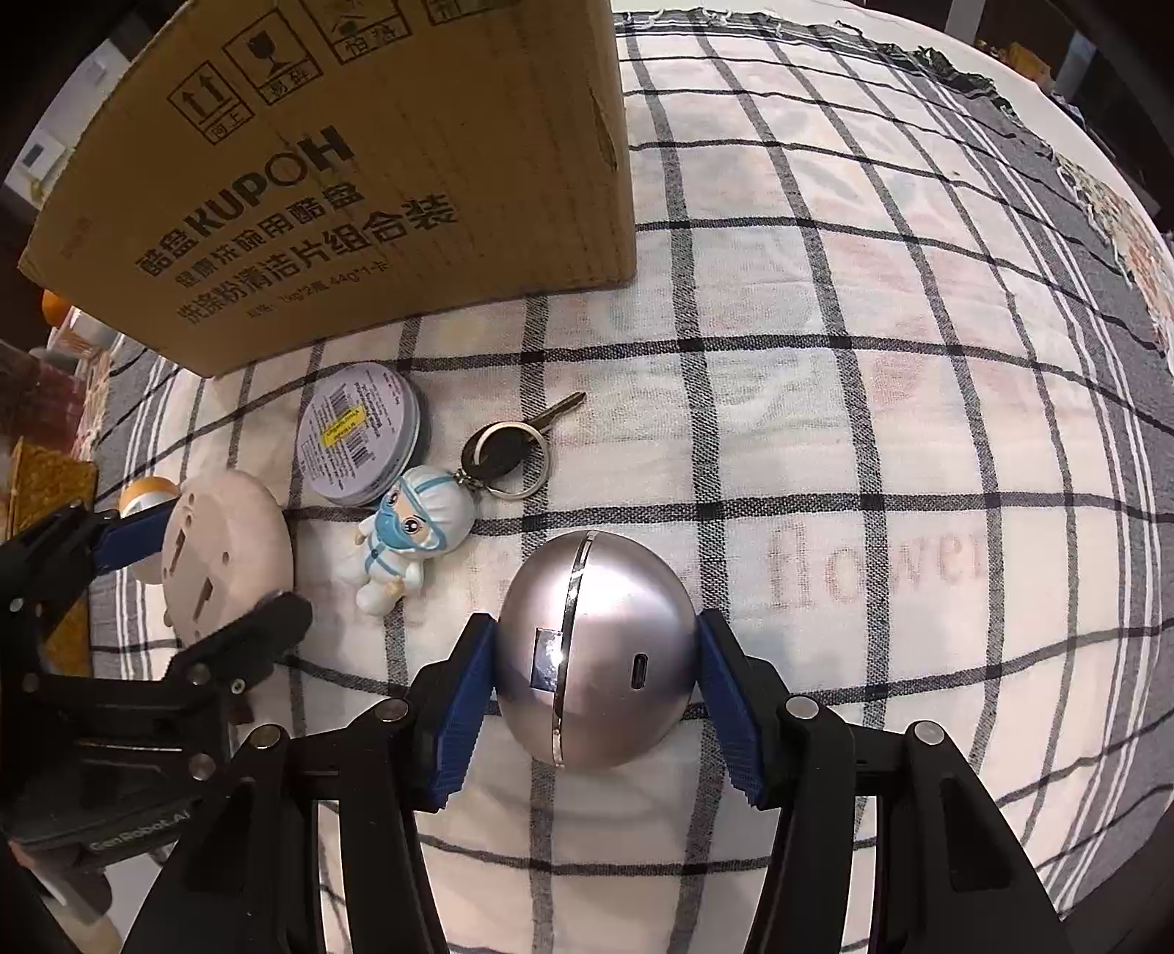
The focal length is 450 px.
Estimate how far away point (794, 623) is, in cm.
12.0
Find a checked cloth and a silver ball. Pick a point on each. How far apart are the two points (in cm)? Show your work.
Checked cloth: at (878, 382), depth ≈ 12.8 cm
Silver ball: at (596, 641), depth ≈ 9.7 cm
Gap in the image plane ≈ 12.0 cm
Depth gap = 12.8 - 9.7 = 3.1 cm
Total distance = √(gap in the image plane² + depth gap²) = √(12.0² + 3.1²) = 12.4 cm
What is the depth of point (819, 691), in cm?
11.5
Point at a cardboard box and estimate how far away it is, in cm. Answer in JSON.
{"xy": [291, 173], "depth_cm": 7.2}
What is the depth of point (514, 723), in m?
0.103
